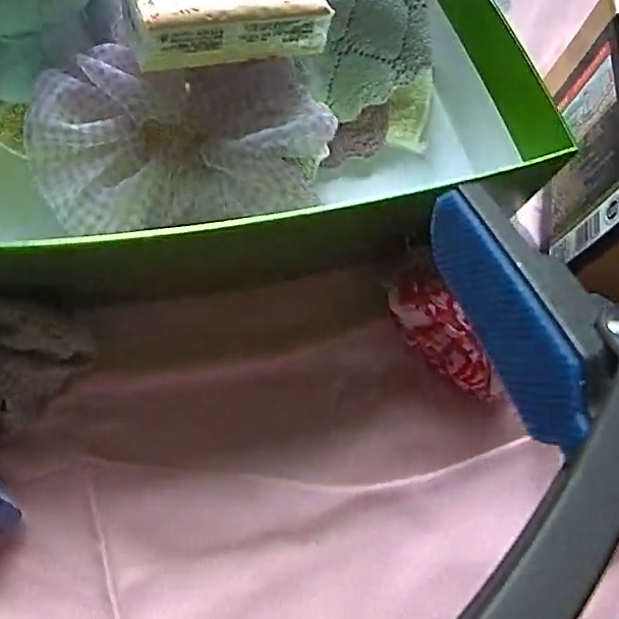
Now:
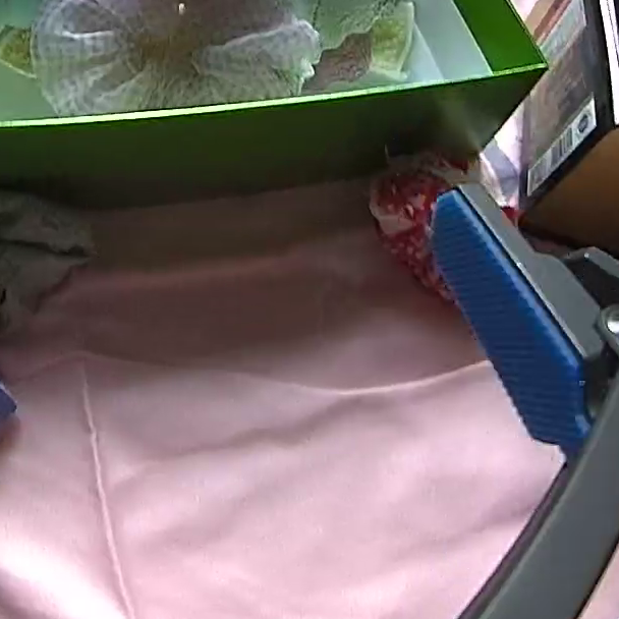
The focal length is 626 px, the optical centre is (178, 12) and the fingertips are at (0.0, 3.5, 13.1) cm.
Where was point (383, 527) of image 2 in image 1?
[394, 615]
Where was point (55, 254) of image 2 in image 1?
[56, 363]
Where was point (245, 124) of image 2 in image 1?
[261, 234]
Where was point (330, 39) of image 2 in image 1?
[346, 114]
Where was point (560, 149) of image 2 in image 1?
[586, 232]
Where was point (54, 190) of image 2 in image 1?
[53, 296]
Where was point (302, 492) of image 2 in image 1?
[315, 587]
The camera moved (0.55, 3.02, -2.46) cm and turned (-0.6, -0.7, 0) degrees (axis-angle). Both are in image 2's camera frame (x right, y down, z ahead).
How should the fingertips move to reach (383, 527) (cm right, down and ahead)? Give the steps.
In image 1: (394, 615)
Lens distortion: too large to triangulate
Estimated depth: about 16.1 cm
Right of the camera: about 7.5 cm
Down from the camera: about 18.8 cm
From the fingertips = (right, down, depth) - fingertips = (7.5, 18.8, 16.1) - (0.0, 3.5, 13.1) = (7.5, 15.3, 3.0) cm
Between the fingers? no
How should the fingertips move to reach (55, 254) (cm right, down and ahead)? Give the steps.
In image 1: (56, 363)
Lens distortion: too large to triangulate
Estimated depth: about 21.6 cm
Right of the camera: about -4.6 cm
Down from the camera: about 8.9 cm
From the fingertips = (right, down, depth) - fingertips = (-4.6, 8.9, 21.6) - (0.0, 3.5, 13.1) = (-4.6, 5.4, 8.5) cm
Between the fingers? no
